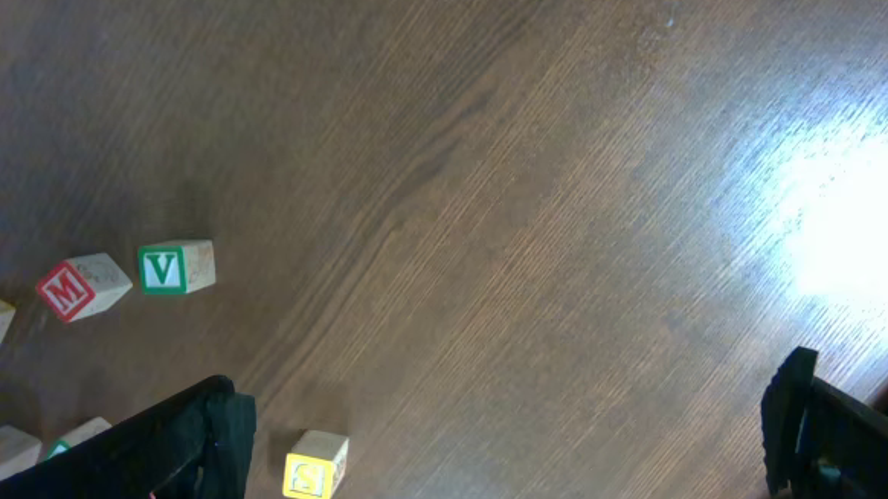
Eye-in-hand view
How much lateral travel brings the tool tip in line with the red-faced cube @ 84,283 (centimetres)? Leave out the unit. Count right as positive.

-25.2

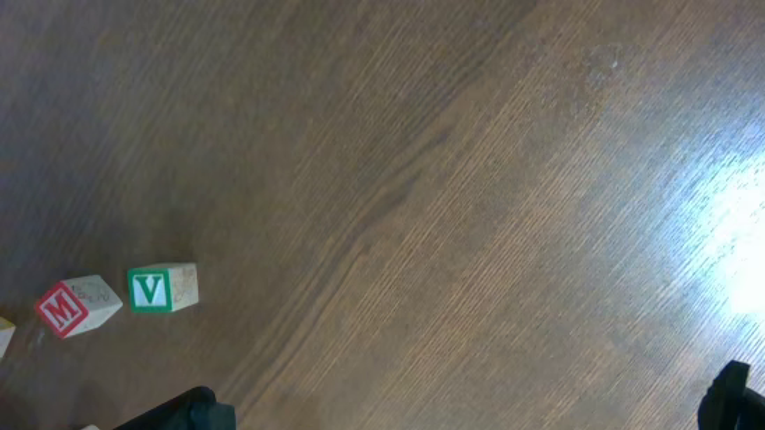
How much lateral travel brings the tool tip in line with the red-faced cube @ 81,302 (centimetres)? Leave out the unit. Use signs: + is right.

-25.1

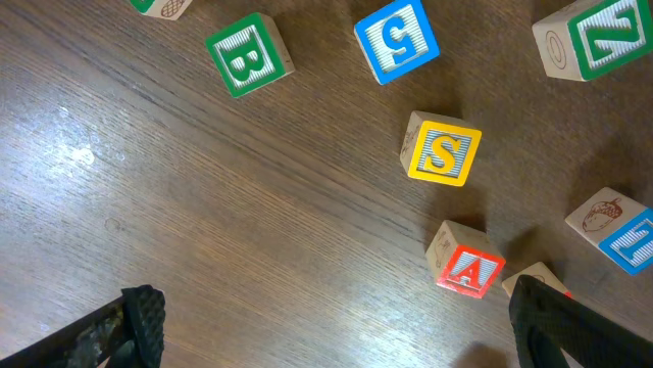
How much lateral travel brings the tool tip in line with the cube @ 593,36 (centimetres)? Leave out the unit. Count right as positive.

+11.6

